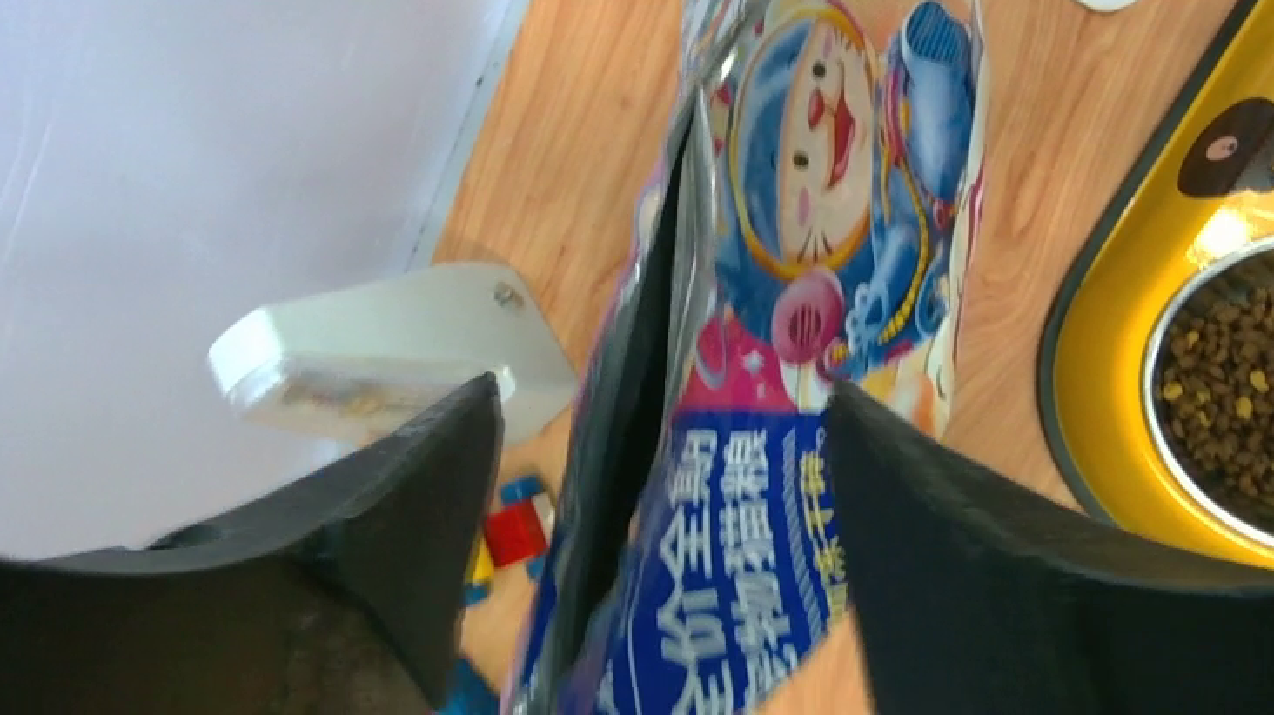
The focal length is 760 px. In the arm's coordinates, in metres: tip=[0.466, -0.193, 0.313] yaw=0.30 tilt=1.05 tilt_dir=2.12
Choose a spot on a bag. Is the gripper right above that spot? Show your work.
Bag: pixel (791, 293)
Going straight down, the gripper lands at: (667, 392)
Offset right in the image ≈ 0.005 m
Offset up in the image ≈ 0.030 m
Image right, in the arm's axes = (cos(yaw), sin(yaw)) = (cos(0.30), sin(0.30)) = (0.955, 0.296)
Image up, in the arm's axes = (-sin(yaw), cos(yaw)) = (-0.296, 0.955)
Move = offset right × image right + offset up × image up = 0.005 × (0.955, 0.296) + 0.030 × (-0.296, 0.955) = (-0.004, 0.030) m
New position = tip + move = (0.466, -0.193) + (-0.004, 0.030) = (0.462, -0.163) m
Distance to move = √((-0.004)² + 0.030²) = 0.030 m
Lined up (within 0.02 m)? 0.030 ≥ 0.02, so no
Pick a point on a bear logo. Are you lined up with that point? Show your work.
Bear logo: pixel (1236, 150)
Going straight down, the gripper lands at: (667, 392)
Offset right in the image ≈ 0.170 m
Offset up in the image ≈ 0.110 m
Image right, in the arm's axes = (cos(yaw), sin(yaw)) = (cos(0.30), sin(0.30)) = (0.955, 0.296)
Image up, in the arm's axes = (-sin(yaw), cos(yaw)) = (-0.296, 0.955)
Move = offset right × image right + offset up × image up = 0.170 × (0.955, 0.296) + 0.110 × (-0.296, 0.955) = (0.130, 0.155) m
New position = tip + move = (0.466, -0.193) + (0.130, 0.155) = (0.596, -0.038) m
Distance to move = √(0.130² + 0.155²) = 0.202 m
Lined up (within 0.02 m)? 0.202 ≥ 0.02, so no
